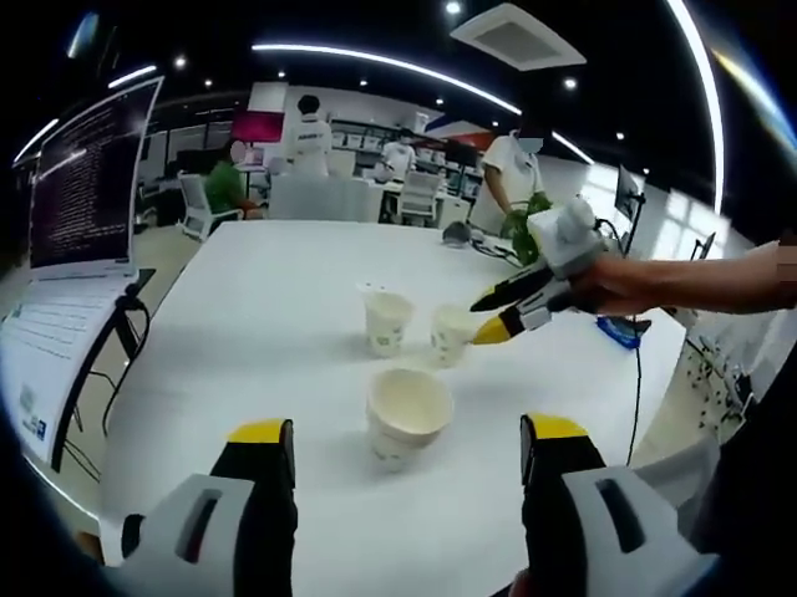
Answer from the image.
The camera sees the paper cup near [389, 311] at a depth of 0.396 m.
The span of the paper cup near [389, 311] from edge to edge is 0.062 m.
The green plant is at a depth of 0.847 m.
The actual distance between the paper cup near [389, 311] and the green plant near [513, 229] is close to 0.662 m.
Tip to tip, the paper cup near [389, 311] measures about 0.102 m.
